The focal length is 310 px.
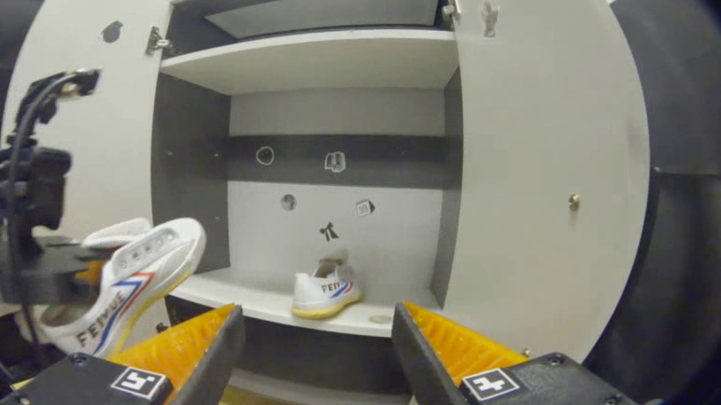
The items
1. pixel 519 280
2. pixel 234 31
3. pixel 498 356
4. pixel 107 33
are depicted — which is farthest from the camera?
pixel 234 31

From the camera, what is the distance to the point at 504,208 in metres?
0.220

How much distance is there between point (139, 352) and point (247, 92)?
0.657 meters

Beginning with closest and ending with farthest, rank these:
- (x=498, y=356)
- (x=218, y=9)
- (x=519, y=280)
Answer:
(x=498, y=356), (x=519, y=280), (x=218, y=9)

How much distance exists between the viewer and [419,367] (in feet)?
0.337

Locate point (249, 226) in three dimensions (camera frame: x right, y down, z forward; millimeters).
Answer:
(-262, 66, 673)

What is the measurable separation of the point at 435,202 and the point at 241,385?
56.5 centimetres

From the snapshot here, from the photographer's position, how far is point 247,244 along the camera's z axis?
682mm

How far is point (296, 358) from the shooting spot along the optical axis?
21.33 inches

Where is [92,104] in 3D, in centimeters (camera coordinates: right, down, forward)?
(-35.1, -14.9, 25.6)

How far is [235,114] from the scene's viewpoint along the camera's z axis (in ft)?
2.101

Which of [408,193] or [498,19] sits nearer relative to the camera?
[498,19]

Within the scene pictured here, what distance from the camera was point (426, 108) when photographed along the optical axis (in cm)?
58.6

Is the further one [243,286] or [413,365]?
[243,286]

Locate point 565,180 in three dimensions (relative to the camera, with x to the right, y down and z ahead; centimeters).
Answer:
(10.8, -1.2, 12.9)

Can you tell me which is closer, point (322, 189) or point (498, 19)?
point (498, 19)

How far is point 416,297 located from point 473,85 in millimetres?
466

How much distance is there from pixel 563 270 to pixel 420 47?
0.358m

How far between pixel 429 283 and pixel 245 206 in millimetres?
471

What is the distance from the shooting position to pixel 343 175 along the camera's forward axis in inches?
24.82

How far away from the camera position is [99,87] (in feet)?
0.849

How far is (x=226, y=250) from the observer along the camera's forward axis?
0.668 meters

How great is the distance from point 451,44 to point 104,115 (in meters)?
0.491
